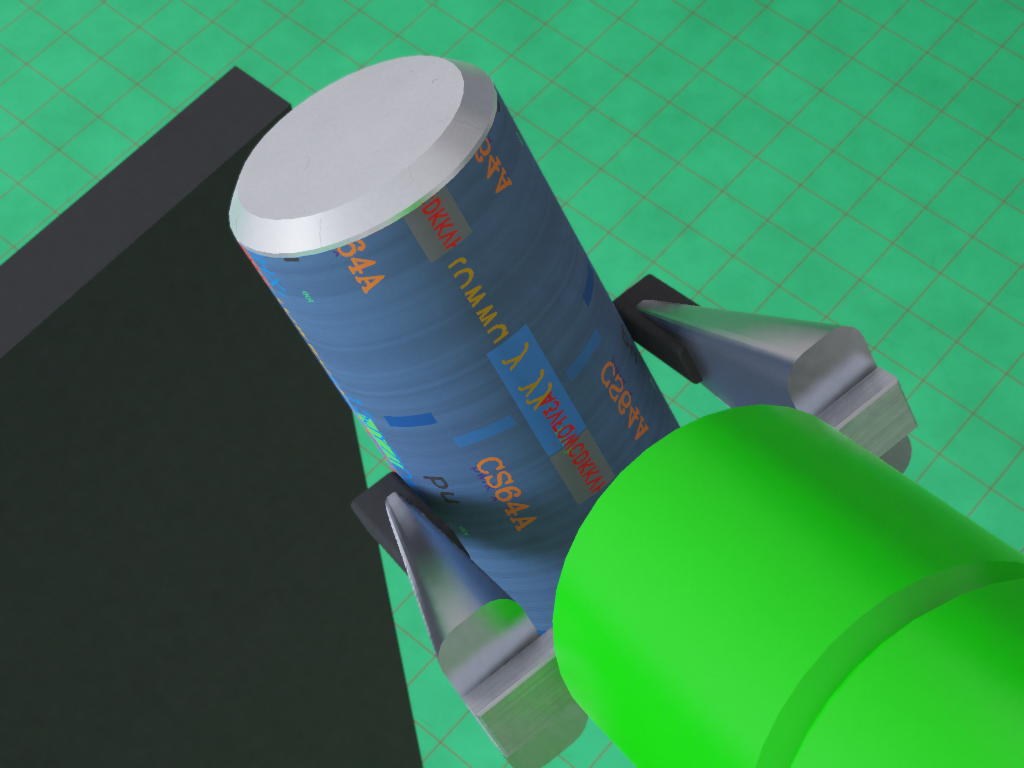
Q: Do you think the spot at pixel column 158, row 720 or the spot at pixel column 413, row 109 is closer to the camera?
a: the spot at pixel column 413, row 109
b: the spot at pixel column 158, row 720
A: a
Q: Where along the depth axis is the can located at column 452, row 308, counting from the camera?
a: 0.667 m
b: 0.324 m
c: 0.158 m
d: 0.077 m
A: b
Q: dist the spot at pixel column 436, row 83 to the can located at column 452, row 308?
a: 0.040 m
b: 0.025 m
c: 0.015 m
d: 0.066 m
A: a
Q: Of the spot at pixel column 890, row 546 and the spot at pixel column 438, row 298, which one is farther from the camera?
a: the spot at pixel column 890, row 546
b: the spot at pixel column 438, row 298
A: b
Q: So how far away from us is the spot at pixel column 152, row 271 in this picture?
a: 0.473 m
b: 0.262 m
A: a
